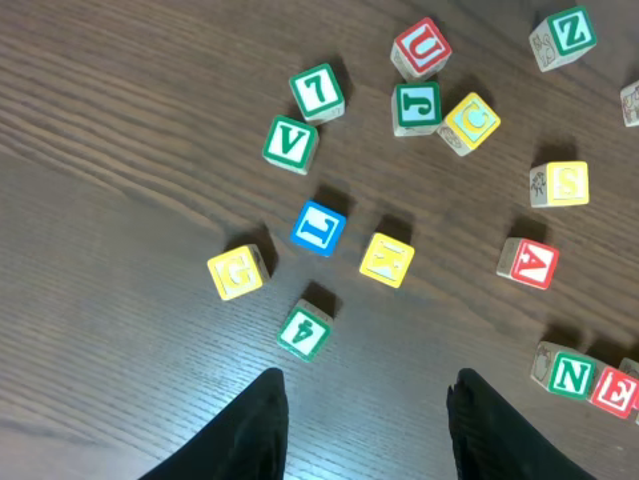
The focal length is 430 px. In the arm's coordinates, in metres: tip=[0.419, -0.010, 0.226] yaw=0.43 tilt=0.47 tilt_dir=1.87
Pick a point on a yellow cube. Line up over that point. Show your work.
Yellow cube: pixel (390, 254)
Where the gripper would land: (342, 286)
Error right in the picture ≈ 0.033 m
Error up in the picture ≈ 0.026 m
Picture right, in the arm's axes = (cos(yaw), sin(yaw)) = (cos(0.43), sin(0.43)) = (0.909, 0.417)
Picture up, in the arm's axes = (-sin(yaw), cos(yaw)) = (-0.417, 0.909)
Move = error right × picture right + error up × picture up = 0.033 × (0.909, 0.417) + 0.026 × (-0.417, 0.909) = (0.019, 0.037) m
Target = tip + move = (0.419, -0.010) + (0.019, 0.037) = (0.438, 0.027) m
Length of the move = √(0.019² + 0.037²) = 0.042 m
Lined up already (within 0.02 m)? 0.042 ≥ 0.02, so no
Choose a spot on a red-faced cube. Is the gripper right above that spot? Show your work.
Red-faced cube: pixel (420, 48)
Where the gripper would land: (342, 286)
Error right in the picture ≈ 0.051 m
Error up in the picture ≈ 0.167 m
Picture right, in the arm's axes = (cos(yaw), sin(yaw)) = (cos(0.43), sin(0.43)) = (0.909, 0.417)
Picture up, in the arm's axes = (-sin(yaw), cos(yaw)) = (-0.417, 0.909)
Move = error right × picture right + error up × picture up = 0.051 × (0.909, 0.417) + 0.167 × (-0.417, 0.909) = (-0.023, 0.173) m
Target = tip + move = (0.419, -0.010) + (-0.023, 0.173) = (0.396, 0.163) m
Length of the move = √((-0.023)² + 0.173²) = 0.175 m
Lined up (within 0.02 m)? 0.175 ≥ 0.02, so no
